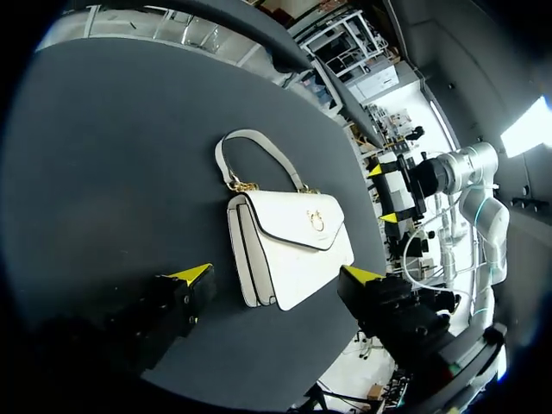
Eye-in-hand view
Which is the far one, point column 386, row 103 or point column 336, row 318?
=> Farther: point column 386, row 103
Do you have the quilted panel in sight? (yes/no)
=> no
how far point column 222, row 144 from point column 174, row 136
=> That's roughly 2.6 in.
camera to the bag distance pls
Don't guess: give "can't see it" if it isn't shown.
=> Its depth is about 7.8 in.
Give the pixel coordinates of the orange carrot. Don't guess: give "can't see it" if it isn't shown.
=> can't see it
